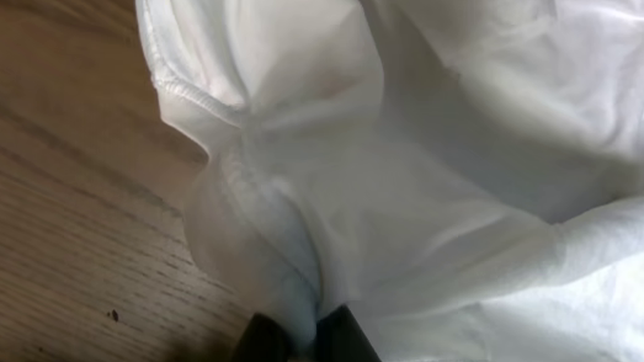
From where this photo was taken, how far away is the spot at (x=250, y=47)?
roughly 201mm
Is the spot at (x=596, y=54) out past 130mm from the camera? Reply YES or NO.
YES
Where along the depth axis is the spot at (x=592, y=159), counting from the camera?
roughly 233mm
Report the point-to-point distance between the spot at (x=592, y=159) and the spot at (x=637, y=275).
roughly 66mm
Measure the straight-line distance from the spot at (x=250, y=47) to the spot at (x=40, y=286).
roughly 179mm
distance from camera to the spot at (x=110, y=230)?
roughly 219mm
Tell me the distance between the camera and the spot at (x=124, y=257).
roughly 221mm
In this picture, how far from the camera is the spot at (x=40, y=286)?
roughly 220mm
